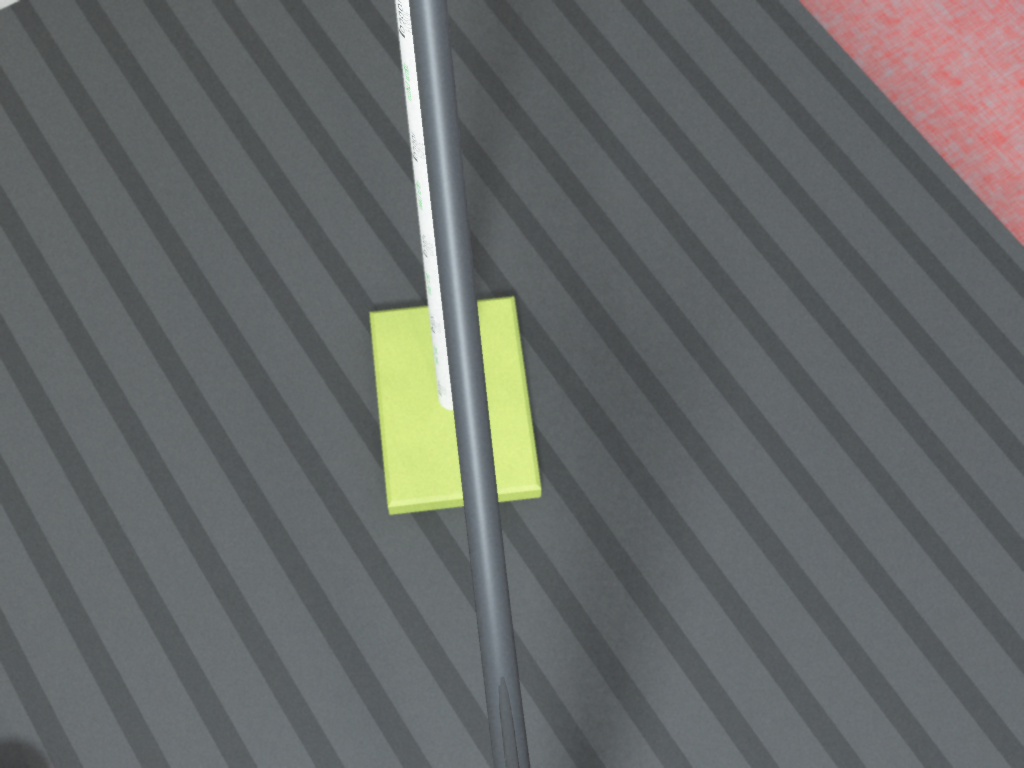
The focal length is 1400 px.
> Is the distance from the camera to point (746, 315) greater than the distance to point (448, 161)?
Yes
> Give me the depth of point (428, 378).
67.6 cm
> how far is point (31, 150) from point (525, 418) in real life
30.7 cm
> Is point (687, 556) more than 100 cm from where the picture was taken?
No
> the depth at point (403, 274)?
71.6 cm
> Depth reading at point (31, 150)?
74.5 cm
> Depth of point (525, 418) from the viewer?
66.8 cm
